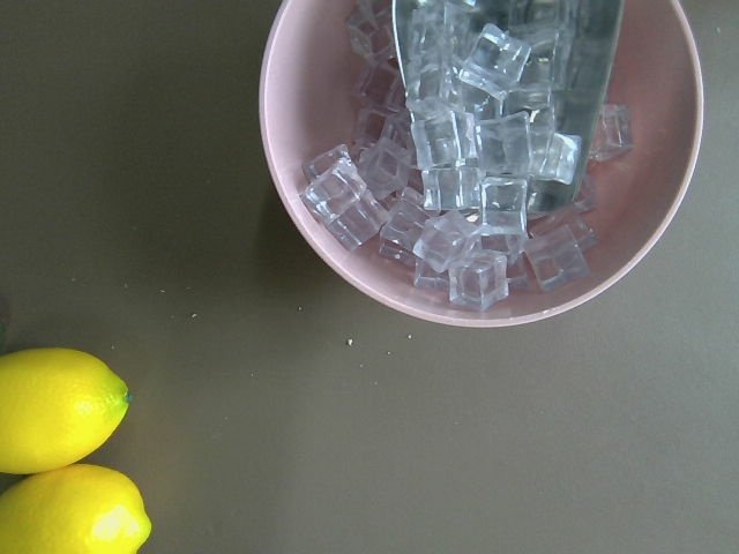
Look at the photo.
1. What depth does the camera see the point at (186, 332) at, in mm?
334mm
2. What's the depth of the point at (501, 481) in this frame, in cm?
33.9cm
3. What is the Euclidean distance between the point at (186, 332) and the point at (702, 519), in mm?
351mm
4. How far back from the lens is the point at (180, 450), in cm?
33.5cm
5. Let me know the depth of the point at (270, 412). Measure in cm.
33.6cm
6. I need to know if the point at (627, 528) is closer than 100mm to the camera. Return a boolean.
false
